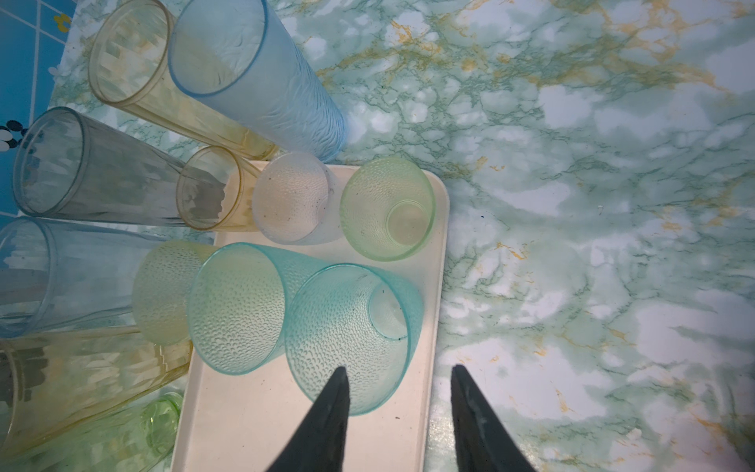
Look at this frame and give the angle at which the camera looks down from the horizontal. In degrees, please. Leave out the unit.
71
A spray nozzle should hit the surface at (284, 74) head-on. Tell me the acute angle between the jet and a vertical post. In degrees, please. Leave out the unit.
86
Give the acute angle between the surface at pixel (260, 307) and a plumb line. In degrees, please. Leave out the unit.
88
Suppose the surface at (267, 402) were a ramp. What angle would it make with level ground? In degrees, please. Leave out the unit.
1
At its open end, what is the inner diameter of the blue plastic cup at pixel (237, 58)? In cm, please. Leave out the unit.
8
